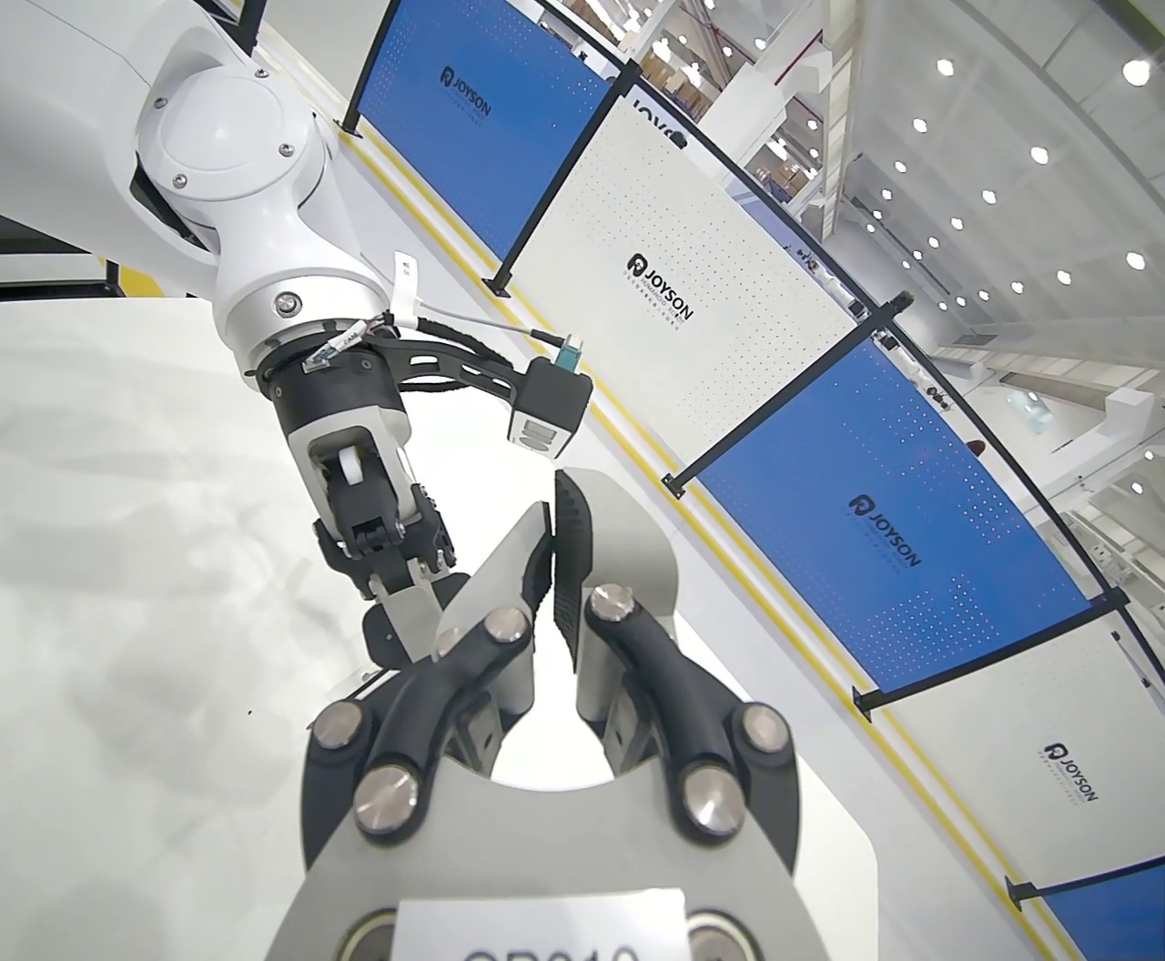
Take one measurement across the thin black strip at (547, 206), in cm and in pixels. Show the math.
Physical span ≈ 102.8 cm
Endpoints: (493, 292), (638, 66)
Span in the image = √((638 - 493)² + (292 - 66)²) = 269 px
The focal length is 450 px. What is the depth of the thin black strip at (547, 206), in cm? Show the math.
Depth = focal length × physical span / span in the image = 450 × 102.8 / 269 = 172.0 cm
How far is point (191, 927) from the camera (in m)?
0.187
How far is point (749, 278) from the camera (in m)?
1.585
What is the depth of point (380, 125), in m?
2.032
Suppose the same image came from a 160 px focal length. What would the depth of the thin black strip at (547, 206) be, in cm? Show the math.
Depth = focal length × physical span / span in the image = 160 × 102.8 / 269 = 61.1 cm
